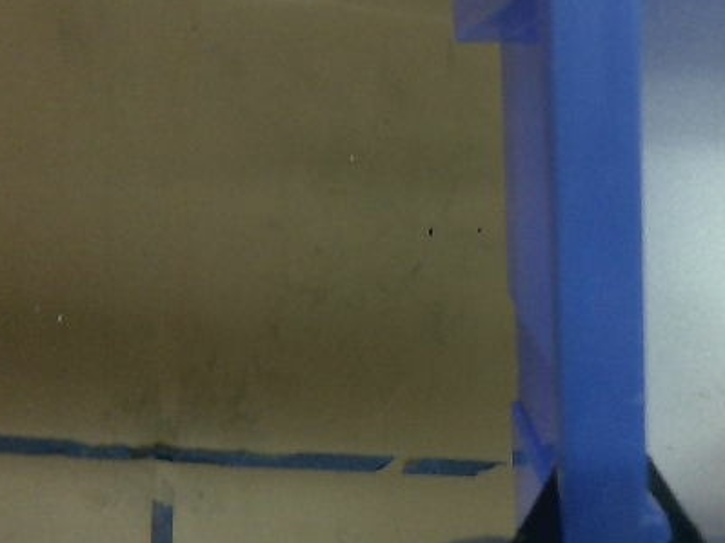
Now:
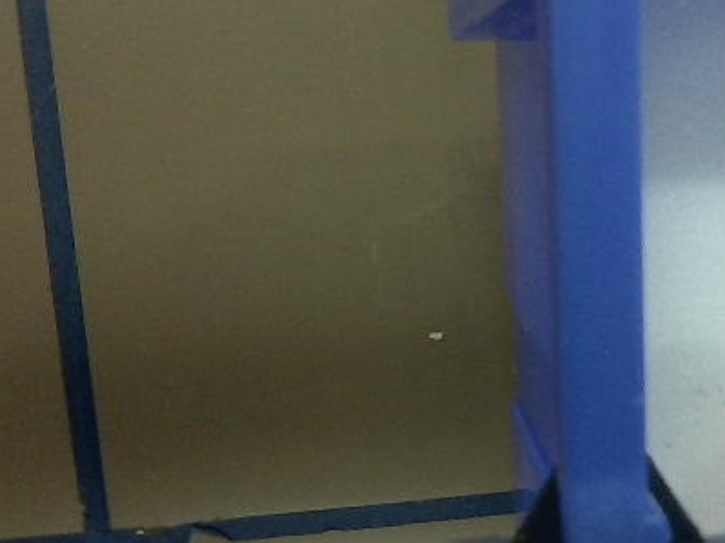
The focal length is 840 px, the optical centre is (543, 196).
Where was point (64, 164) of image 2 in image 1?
out of view
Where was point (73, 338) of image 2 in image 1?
out of view
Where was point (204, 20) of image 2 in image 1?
out of view
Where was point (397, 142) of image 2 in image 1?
out of view
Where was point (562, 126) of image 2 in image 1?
moved
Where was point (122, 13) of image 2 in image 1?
out of view
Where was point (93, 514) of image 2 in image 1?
out of view
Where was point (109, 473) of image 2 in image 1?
out of view
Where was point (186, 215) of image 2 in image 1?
out of view
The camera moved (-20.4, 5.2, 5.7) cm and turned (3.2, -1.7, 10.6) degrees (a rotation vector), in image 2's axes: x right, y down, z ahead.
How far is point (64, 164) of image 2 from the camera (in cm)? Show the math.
Same point in image 1: out of view, so can't triangulate
Depth by eye ≈ 31.2 cm
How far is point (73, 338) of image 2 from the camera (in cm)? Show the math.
Same point in image 1: out of view, so can't triangulate
Depth by eye ≈ 32.1 cm
